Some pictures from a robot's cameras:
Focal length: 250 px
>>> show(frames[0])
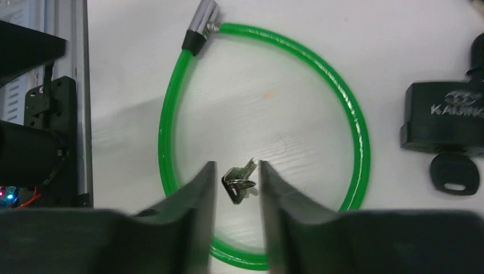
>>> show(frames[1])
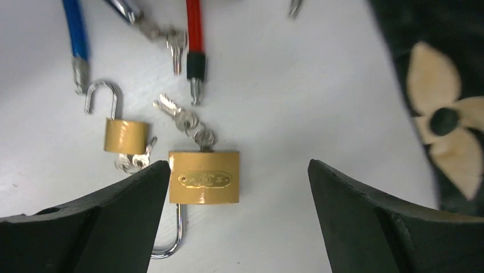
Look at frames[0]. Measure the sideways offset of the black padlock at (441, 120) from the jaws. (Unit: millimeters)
right 137
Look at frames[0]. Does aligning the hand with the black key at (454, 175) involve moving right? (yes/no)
Yes.
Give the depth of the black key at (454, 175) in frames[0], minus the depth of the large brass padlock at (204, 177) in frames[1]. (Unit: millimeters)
-63
